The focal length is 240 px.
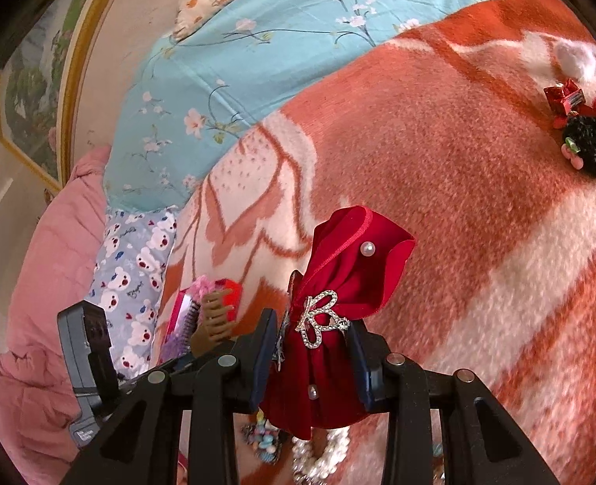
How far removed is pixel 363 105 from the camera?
28.7 centimetres

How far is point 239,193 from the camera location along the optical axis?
0.455m

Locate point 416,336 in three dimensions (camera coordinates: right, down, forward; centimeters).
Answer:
(7.5, 5.9, 13.2)

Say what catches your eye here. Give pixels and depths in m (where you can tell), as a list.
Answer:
- black pompom tie (590, 145)
- red velvet bow clip (343, 292): 0.107 m
- pearl string (323, 460)

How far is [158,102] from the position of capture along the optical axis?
1.266 ft

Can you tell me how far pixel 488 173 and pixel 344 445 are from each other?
0.214 meters

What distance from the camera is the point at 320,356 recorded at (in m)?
0.095

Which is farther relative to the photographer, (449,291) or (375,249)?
(449,291)

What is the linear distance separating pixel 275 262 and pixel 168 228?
514 millimetres

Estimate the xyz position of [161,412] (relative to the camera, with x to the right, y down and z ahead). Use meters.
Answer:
(-0.041, 0.049, 0.050)

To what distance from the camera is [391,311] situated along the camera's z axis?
0.158 meters

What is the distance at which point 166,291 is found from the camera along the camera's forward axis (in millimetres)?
609

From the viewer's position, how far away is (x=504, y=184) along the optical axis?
4.56 inches

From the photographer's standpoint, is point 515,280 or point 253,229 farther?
point 253,229

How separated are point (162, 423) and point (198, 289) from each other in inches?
12.13

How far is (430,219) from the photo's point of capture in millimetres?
163

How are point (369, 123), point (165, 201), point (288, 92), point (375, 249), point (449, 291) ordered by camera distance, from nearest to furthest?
1. point (375, 249)
2. point (449, 291)
3. point (369, 123)
4. point (288, 92)
5. point (165, 201)

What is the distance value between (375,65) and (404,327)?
0.335m
